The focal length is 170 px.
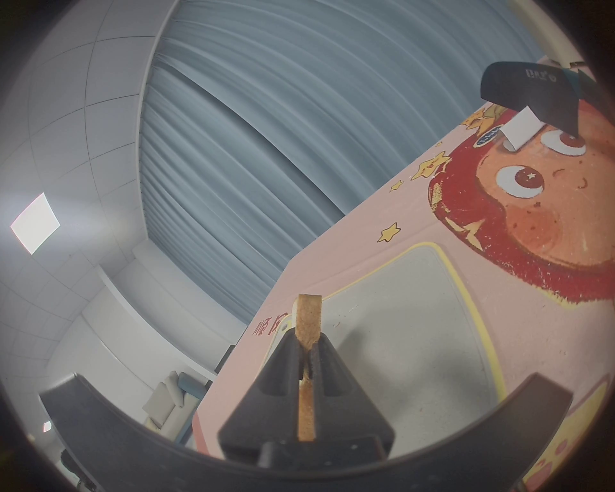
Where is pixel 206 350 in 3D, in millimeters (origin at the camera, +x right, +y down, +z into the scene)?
(-1938, 2013, 2575)

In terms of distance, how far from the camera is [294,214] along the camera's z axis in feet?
3.609

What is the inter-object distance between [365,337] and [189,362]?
3116 millimetres

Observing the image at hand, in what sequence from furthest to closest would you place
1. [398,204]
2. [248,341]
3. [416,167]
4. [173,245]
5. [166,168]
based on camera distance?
[173,245], [166,168], [248,341], [416,167], [398,204]

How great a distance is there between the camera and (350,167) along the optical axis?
0.809 metres

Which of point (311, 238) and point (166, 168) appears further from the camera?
point (166, 168)

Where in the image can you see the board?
[410,333]

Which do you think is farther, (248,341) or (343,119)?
(343,119)

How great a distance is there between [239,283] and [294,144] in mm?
1819

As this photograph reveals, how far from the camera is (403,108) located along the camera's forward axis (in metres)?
0.552

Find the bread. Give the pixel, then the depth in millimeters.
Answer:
(308,317), 77 millimeters

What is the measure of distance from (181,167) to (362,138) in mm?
1535

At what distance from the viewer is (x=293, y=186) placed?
0.980 metres

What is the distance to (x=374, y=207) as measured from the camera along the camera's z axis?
0.325 metres

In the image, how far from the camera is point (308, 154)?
2.775 ft

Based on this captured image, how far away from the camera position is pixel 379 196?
13.63 inches

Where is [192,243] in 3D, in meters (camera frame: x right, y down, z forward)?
(-1.520, -0.032, 1.932)

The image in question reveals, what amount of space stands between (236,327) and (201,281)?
1152mm

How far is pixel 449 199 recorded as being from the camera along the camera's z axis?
5.78 inches
